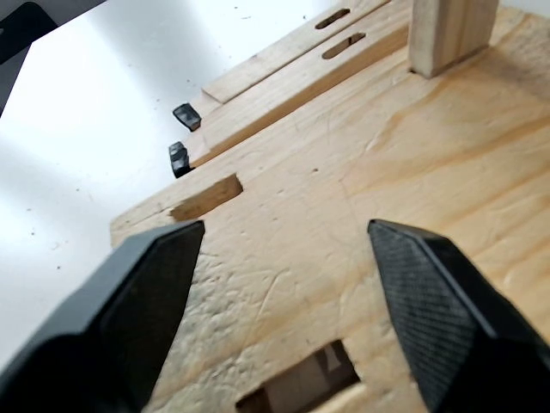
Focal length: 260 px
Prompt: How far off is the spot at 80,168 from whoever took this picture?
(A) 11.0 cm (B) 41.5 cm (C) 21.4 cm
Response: C

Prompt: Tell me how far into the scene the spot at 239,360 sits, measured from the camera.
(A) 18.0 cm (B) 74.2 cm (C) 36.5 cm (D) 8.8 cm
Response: D

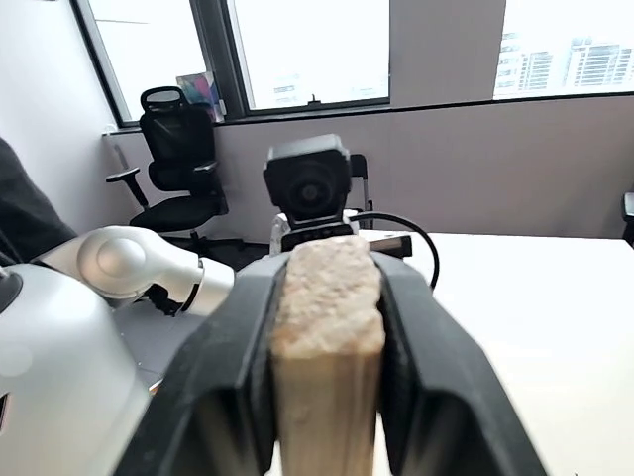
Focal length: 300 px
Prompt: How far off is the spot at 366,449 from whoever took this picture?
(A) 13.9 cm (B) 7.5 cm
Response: B

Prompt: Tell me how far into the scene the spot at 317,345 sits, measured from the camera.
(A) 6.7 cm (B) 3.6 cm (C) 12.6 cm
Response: A

